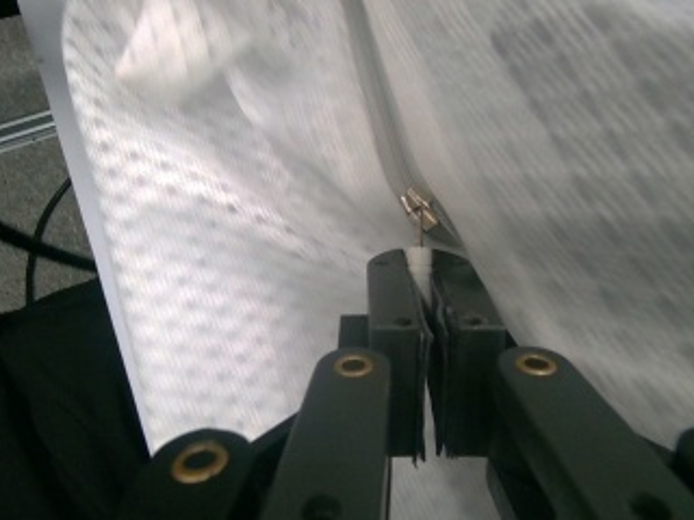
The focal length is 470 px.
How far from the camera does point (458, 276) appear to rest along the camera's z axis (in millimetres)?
98

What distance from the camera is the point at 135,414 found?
22.0 cm

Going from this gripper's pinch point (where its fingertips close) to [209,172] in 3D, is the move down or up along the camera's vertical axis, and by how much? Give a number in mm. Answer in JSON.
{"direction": "up", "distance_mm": 36}

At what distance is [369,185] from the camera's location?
0.515ft

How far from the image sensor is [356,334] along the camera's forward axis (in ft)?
0.294

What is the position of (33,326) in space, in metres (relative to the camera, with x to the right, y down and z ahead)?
(-0.160, 0.034, 0.251)

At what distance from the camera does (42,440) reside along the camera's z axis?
21.0 centimetres

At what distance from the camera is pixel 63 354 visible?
0.774 ft

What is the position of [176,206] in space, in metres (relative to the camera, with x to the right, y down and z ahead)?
(-0.053, -0.017, 0.153)

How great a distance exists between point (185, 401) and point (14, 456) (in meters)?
0.123

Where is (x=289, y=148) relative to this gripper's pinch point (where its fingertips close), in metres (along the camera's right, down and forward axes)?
(-0.035, -0.045, 0.052)

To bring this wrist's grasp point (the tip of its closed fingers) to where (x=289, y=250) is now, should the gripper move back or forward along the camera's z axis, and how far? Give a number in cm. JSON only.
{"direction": "forward", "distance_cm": 4.7}

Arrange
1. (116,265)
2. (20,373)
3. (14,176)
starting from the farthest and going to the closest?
(14,176) → (20,373) → (116,265)

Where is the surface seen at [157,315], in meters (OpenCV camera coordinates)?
(-0.055, 0.016, 0.140)

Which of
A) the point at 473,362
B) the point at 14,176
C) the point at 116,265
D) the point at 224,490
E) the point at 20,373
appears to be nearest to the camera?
the point at 224,490

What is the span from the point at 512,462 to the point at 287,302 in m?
0.092

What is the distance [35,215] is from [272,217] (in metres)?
1.023

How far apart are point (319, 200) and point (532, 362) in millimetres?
105

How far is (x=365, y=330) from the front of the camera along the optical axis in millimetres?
91

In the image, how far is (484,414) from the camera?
79 millimetres

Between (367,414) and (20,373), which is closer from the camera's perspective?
(367,414)

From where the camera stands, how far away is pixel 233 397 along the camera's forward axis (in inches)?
5.21

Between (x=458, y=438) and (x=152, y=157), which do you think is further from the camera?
(x=152, y=157)

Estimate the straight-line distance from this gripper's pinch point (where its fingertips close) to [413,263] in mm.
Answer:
6

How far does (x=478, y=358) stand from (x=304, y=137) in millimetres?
109

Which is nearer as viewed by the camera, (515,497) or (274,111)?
(515,497)

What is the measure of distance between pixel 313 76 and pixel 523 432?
13.4 centimetres
